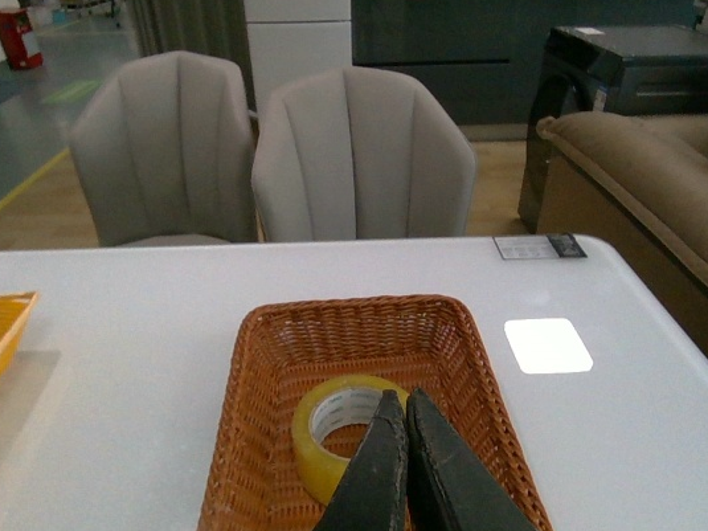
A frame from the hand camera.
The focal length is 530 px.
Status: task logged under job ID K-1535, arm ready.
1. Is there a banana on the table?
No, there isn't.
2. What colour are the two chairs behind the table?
The chairs are a light greyish beige.
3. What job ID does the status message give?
The job ID is K-1535.
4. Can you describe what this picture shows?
A dark gripper reaches over a brown woven basket holding a roll of yellowish tape on a white table, with two padded chairs and a brown sofa behind it.
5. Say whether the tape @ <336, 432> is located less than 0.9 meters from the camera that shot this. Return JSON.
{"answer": true}
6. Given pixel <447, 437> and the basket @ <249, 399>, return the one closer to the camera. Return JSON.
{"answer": "pixel <447, 437>"}
